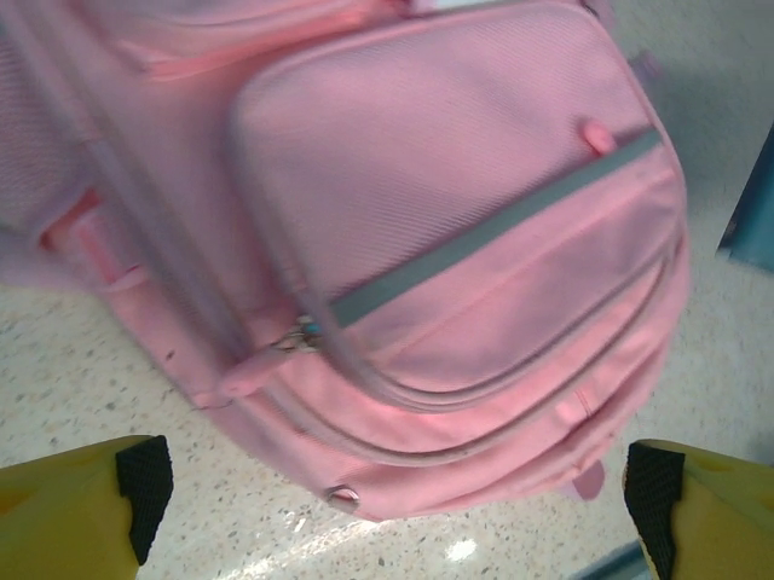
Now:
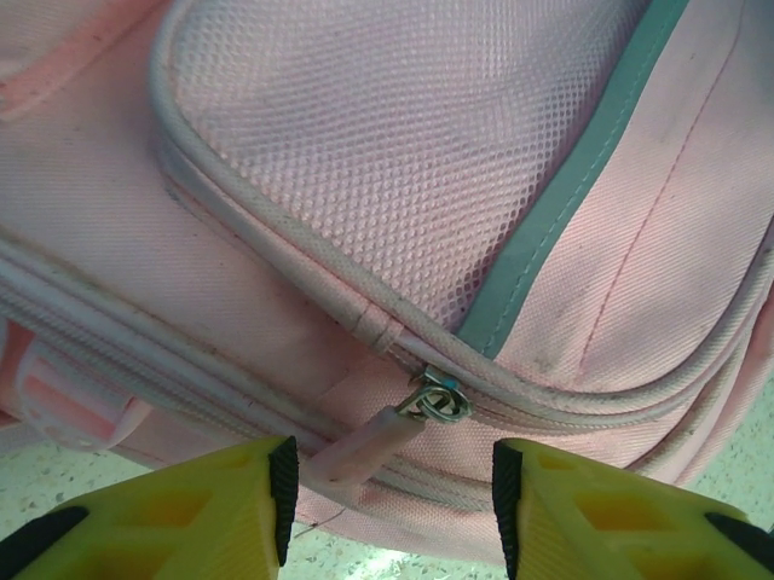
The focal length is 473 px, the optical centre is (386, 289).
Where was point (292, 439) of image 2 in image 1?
on the gripper
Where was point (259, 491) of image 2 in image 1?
on the gripper
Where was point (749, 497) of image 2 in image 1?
[598, 524]
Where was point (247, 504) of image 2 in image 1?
on the gripper
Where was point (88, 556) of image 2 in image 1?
on the gripper
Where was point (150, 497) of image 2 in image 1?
on the gripper
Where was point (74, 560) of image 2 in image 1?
on the gripper
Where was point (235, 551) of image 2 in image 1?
on the gripper
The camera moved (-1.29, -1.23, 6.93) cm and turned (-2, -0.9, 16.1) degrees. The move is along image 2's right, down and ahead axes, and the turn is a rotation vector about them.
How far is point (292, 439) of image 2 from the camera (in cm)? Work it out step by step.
In image 1: it moves with the camera, so can't triangulate
Depth by eye ≈ 8.9 cm
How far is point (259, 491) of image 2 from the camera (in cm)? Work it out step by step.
In image 1: it moves with the camera, so can't triangulate
Depth by eye ≈ 7.1 cm
